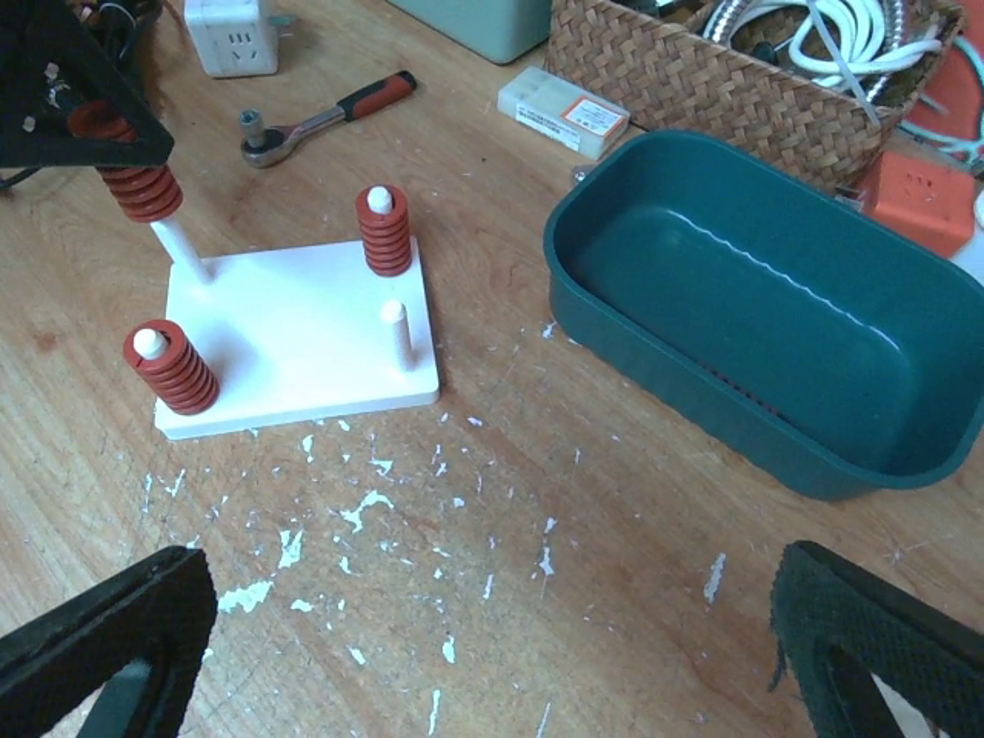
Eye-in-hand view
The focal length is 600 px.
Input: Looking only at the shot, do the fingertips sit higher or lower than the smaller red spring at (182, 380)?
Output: lower
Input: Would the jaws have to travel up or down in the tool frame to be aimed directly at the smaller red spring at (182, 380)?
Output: down
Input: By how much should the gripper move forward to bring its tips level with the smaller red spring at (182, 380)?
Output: 19.6 cm
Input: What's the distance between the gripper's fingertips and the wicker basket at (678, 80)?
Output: 43.2 cm
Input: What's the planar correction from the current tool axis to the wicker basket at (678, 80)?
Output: right by 13.0 cm and up by 6.3 cm
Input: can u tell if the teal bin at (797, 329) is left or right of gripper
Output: right
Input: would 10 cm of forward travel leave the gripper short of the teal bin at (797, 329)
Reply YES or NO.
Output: YES
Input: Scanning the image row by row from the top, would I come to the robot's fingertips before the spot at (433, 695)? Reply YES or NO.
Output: YES
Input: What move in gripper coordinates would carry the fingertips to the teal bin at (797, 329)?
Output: right by 19.8 cm, down by 8.2 cm and forward by 29.3 cm
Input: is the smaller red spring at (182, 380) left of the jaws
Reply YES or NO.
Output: YES
